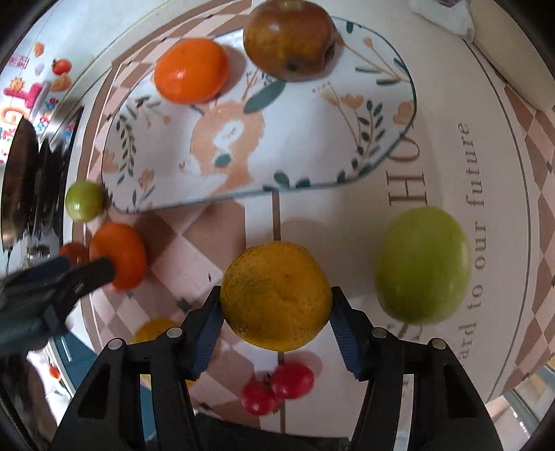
The camera depth at the spot at (333, 136) is one hundred twenty-one millimetres.
The 3D distance between the spot at (276, 201) and the spot at (289, 344) comes to ninety millimetres.
The segment joining the spot at (411, 335) and the spot at (344, 91) has a length of one hundred seventy-six millimetres.
The spot at (411, 335) appears at a camera distance of one hundred sixteen millimetres.
The camera depth at the spot at (289, 344) is eighty-six millimetres.
The distance from the camera to the spot at (204, 399) is one hundred sixty-three millimetres.
As the crow flies, the spot at (138, 128) to the spot at (333, 136) is one hundred ninety-four millimetres.
Of the spot at (276, 201) and the spot at (138, 128), the one sitting further away is the spot at (138, 128).
